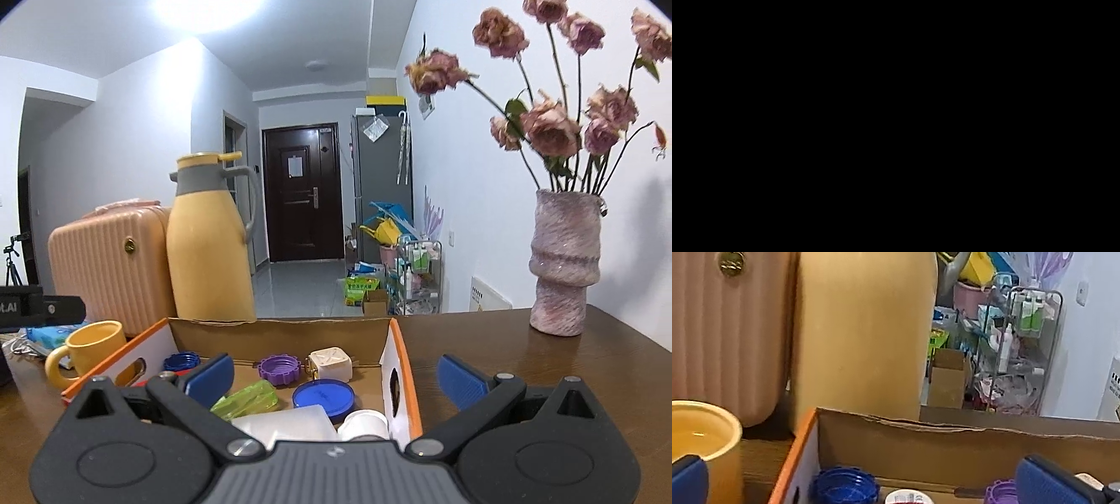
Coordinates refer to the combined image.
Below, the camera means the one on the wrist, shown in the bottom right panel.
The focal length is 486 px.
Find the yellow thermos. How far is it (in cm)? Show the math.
Location: (866, 296)
Opposite edges: (800, 273), (936, 296)
Apparent size = √((936 - 800)² + (296 - 273)²) = 138 px
True size ≈ 13.1 cm
Depth = focal length · true size / apparent size = 486 · 13.1 / 138 = 46.1 cm
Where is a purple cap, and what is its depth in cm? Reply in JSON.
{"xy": [1002, 500], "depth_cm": 38.1}
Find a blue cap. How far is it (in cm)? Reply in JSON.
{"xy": [843, 488], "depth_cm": 38.1}
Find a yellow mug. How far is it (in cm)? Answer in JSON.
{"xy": [721, 489], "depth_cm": 31.9}
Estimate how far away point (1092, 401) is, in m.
1.587
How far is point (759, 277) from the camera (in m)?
0.423
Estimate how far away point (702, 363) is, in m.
0.446
